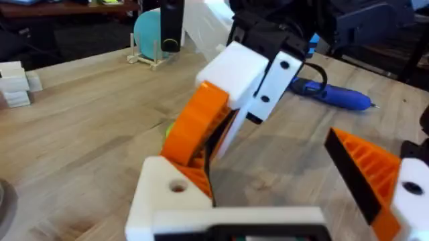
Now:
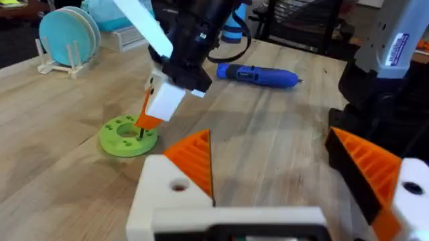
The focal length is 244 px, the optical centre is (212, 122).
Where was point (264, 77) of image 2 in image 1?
[332, 95]
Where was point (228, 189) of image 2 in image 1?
[279, 198]
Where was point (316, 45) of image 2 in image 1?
[396, 71]
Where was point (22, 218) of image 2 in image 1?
[101, 178]
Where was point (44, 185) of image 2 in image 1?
[120, 155]
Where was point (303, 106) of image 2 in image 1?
[373, 133]
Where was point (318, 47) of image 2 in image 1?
[397, 73]
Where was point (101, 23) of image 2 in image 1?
hidden
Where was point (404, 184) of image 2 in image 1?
on the gripper
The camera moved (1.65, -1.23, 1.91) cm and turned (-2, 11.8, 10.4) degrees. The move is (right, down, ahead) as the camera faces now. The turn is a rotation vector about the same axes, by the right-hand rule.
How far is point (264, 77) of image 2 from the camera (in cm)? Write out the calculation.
Same point in image 1: (332, 95)
Lens distortion: small
Without the rotation = (332, 95) rotated by (2, -11.8, -10.4) degrees = (268, 73)
Shift in x = 268 - 264 = 4 px, too small to triangulate
Depth by eye ~ 60.0 cm
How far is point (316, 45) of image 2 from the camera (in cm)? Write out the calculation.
Same point in image 1: (396, 71)
Lens distortion: small
Without the rotation = (396, 71) rotated by (2, -11.8, -10.4) degrees = (317, 44)
Shift in x = 317 - 316 = 1 px, too small to triangulate
Depth by eye ~ 158.5 cm
